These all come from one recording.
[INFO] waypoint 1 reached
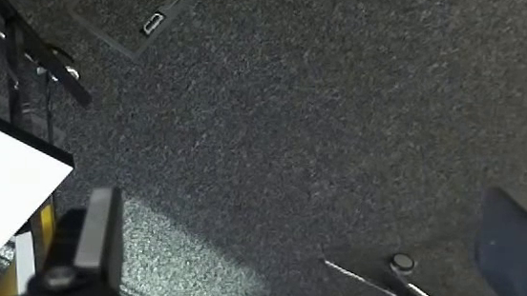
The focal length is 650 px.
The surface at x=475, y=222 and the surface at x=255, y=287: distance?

79 cm

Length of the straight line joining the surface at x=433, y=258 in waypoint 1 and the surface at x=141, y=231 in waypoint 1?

109 cm

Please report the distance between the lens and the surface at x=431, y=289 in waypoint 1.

253 cm

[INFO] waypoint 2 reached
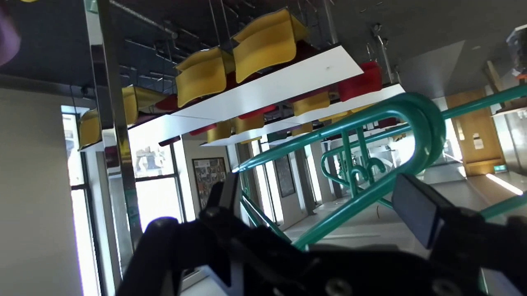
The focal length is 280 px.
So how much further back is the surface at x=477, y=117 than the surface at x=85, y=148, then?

492 cm

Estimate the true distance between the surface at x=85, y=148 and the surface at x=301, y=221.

579 cm

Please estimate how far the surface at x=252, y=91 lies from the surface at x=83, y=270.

310 cm

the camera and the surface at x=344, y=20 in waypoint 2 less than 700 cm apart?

yes

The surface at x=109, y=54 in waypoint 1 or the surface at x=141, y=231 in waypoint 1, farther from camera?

the surface at x=141, y=231 in waypoint 1

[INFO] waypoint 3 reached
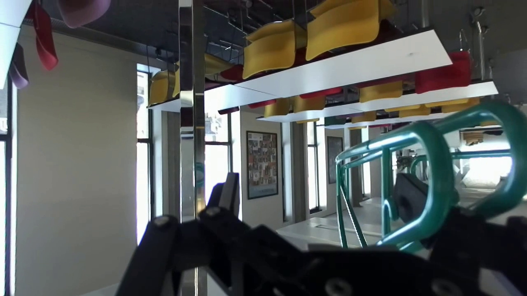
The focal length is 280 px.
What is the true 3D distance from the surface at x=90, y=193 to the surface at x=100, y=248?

65 cm

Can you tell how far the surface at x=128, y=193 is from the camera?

350 cm

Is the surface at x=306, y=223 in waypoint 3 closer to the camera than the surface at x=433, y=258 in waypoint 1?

no

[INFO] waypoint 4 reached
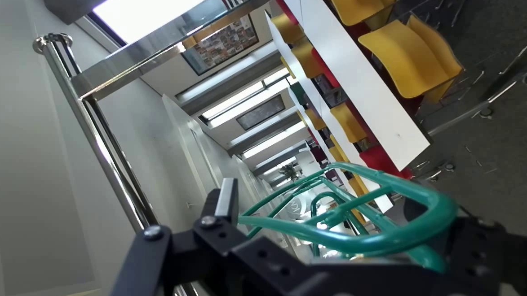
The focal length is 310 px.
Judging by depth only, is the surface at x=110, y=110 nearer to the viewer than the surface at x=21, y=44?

no

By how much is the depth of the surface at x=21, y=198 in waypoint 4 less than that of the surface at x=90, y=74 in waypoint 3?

203 cm

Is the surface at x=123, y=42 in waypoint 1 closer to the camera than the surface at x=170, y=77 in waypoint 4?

yes

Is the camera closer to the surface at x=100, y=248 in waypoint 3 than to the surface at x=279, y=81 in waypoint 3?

no

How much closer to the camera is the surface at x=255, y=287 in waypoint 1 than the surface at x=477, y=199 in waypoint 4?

83 cm

